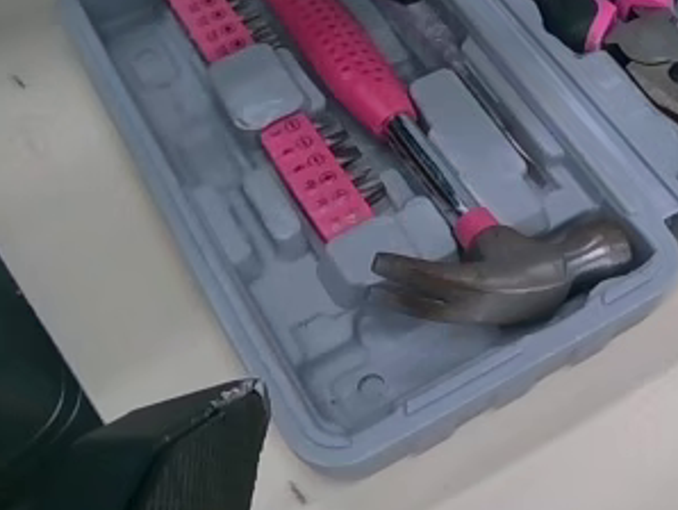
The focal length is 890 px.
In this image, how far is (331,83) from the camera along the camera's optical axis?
29.9 centimetres

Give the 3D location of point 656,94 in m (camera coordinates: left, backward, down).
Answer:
(-0.102, -0.280, -0.052)

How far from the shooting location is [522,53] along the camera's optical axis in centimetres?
29.4

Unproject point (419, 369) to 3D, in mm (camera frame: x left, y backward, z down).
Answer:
(-23, -247, 32)

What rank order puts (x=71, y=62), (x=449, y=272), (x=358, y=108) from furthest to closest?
(x=71, y=62) → (x=358, y=108) → (x=449, y=272)

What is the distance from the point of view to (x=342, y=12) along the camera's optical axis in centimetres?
31.3

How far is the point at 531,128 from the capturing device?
28.1cm

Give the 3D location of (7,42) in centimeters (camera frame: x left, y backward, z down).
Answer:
(11.8, -35.2, -7.6)

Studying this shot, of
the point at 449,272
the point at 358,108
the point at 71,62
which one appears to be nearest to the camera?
the point at 449,272

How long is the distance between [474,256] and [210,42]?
0.403 feet

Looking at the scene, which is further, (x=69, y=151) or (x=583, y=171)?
(x=69, y=151)

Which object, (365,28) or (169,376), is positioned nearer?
(169,376)

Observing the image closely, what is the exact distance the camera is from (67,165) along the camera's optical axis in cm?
31.5

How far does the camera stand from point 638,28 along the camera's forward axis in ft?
0.965

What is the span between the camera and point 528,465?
234mm

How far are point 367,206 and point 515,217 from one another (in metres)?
0.044

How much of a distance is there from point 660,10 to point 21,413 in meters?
0.333

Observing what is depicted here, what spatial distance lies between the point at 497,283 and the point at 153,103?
13.7 cm

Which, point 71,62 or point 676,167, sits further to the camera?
point 71,62

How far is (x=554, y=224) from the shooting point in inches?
10.42

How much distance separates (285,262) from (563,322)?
0.274ft

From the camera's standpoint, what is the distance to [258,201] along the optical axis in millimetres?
279

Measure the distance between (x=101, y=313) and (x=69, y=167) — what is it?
6.0 cm
